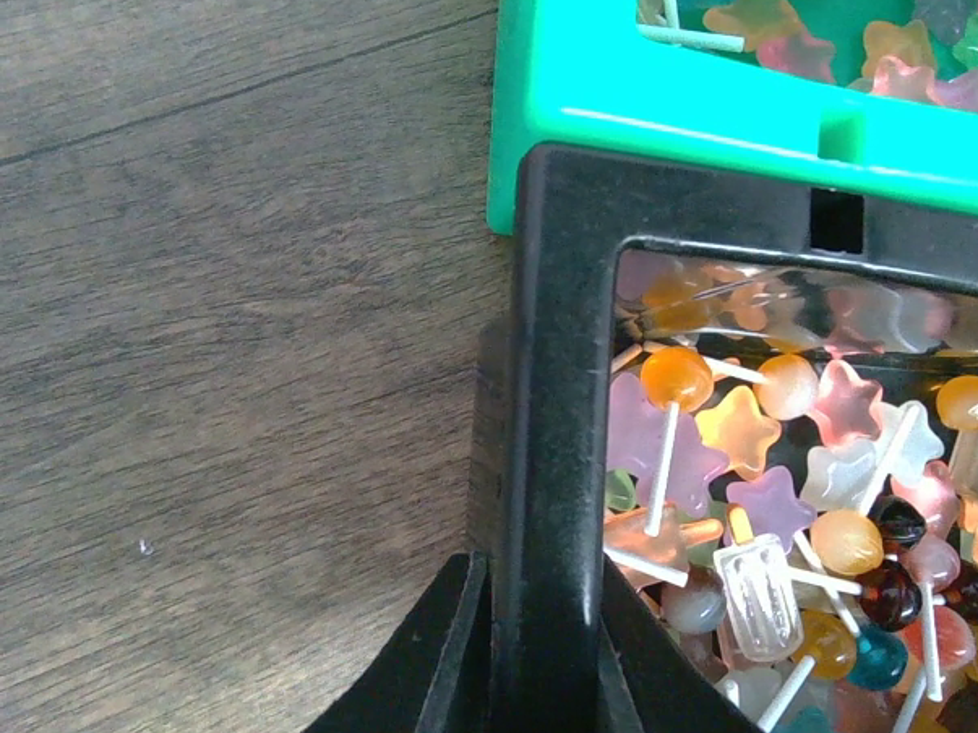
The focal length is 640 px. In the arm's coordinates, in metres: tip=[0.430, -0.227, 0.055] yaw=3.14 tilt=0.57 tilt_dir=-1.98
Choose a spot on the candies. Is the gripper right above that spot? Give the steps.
Candies: pixel (763, 482)
Going straight down, the gripper lands at: (529, 588)
Gap right in the image ≈ 0.061 m
Gap up in the image ≈ 0.010 m
Image right, in the arm's axes = (cos(yaw), sin(yaw)) = (cos(3.14), sin(3.14)) = (-1.000, 0.002)
Image up, in the arm's axes = (-sin(yaw), cos(yaw)) = (-0.002, -1.000)
Move = gap right × image right + gap up × image up = 0.061 × (-1.000, 0.002) + 0.010 × (-0.002, -1.000) = (-0.061, -0.010) m
Target = tip + move = (0.430, -0.227) + (-0.061, -0.010) = (0.369, -0.237) m
Length of the move = √((-0.061)² + (-0.010)²) = 0.062 m
Lined up (within 0.02 m)? 0.062 ≥ 0.02, so no
